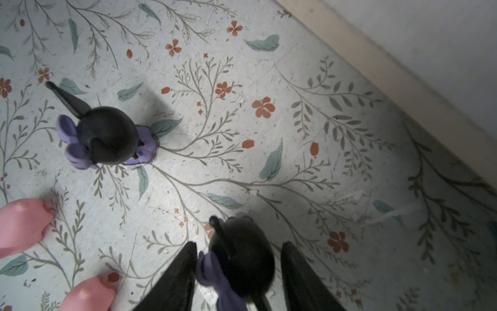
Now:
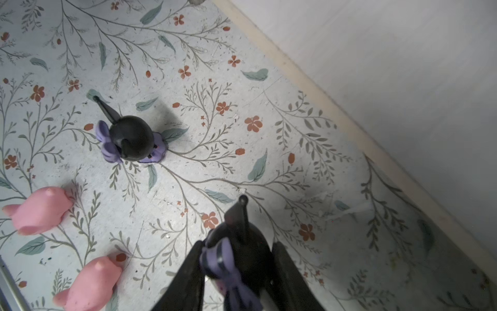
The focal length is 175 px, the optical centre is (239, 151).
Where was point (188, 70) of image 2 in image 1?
[177, 45]
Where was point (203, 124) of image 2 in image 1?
[200, 111]
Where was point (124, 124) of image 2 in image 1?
[94, 118]
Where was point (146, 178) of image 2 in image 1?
[136, 183]
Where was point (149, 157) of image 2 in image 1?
[135, 157]
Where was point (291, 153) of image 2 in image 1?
[314, 142]
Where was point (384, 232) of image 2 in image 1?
[442, 239]
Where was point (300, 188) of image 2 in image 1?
[328, 186]
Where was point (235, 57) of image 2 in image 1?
[236, 23]
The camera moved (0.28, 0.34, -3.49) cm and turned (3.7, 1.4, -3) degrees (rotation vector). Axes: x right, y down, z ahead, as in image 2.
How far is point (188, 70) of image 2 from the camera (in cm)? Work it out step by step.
In image 1: (177, 45)
Lens distortion: small, but non-square pixels can throw off triangulation
Estimated depth: about 19.0 cm
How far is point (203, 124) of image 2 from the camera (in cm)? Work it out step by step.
In image 1: (200, 111)
Lens distortion: small
Corrected for the turn = (200, 111) rotated by (-3.7, -1.4, 3) degrees = (198, 120)
Disparity in x = 198 - 203 = -5 px, too small to triangulate
Estimated depth: about 17.9 cm
